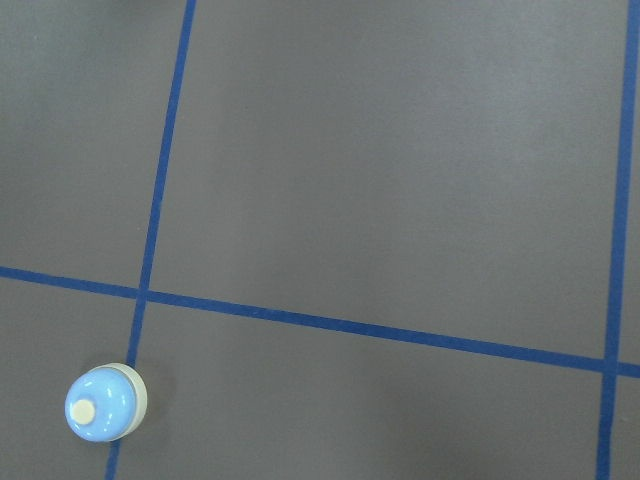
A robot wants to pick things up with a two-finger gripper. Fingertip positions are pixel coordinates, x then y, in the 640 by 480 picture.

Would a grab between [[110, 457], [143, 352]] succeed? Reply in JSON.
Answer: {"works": true}

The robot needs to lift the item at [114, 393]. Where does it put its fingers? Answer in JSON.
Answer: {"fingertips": [[101, 353], [128, 447]]}

